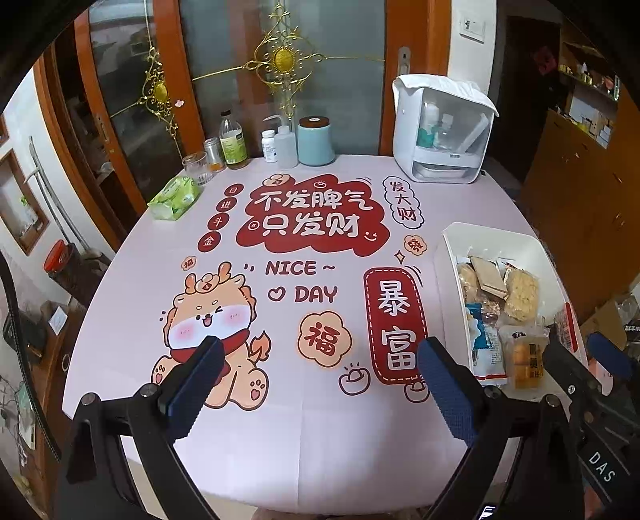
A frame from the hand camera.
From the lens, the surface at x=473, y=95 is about 0.412m away.
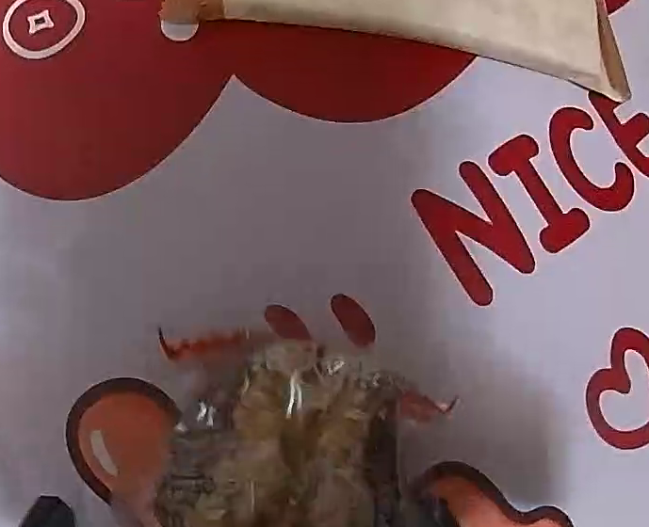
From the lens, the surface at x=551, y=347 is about 0.135m away.
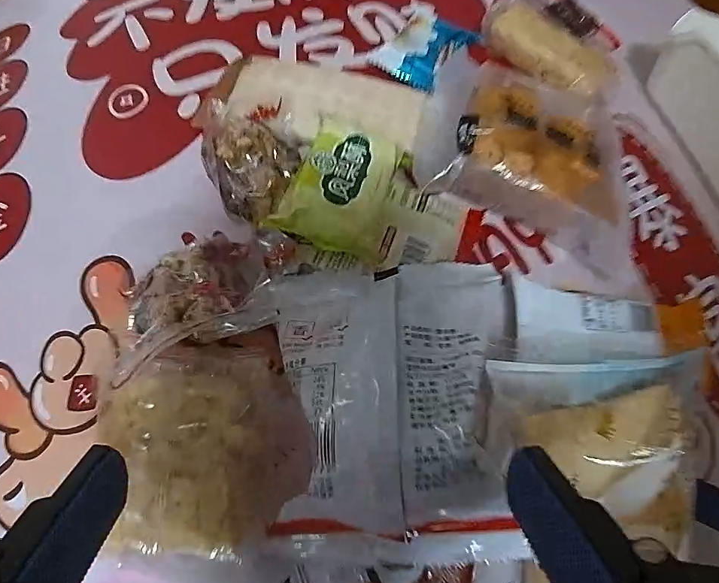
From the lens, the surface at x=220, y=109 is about 0.193m away.
